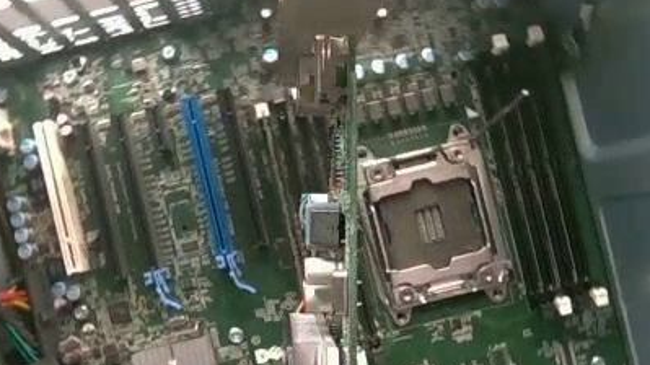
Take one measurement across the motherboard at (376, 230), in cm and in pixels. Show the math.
True size ≈ 31.0 cm
Edge pixels: (36, 312), (580, 182)
Apparent size = sqrt((580 - 36)^2 + (312 - 182)^2) = 559 px
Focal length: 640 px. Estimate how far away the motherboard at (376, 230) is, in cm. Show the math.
Distance = focal length * true size / apparent size = 640 * 31.0 / 559 = 35.5 cm
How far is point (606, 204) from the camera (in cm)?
34.6
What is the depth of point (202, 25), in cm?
36.6
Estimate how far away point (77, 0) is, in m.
0.31
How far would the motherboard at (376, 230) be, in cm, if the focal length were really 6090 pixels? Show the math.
Distance = focal length * true size / apparent size = 6090 * 31.0 / 559 = 337.7 cm
